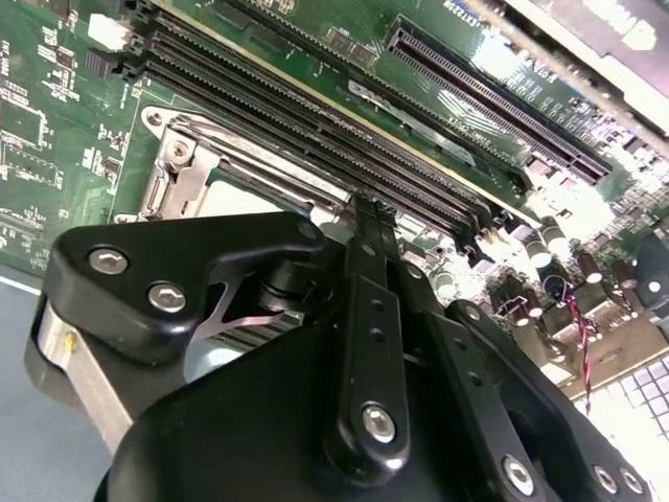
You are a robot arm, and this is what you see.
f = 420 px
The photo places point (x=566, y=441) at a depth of 8 cm.
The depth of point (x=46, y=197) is 18 cm.
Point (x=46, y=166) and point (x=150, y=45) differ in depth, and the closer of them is point (x=150, y=45).
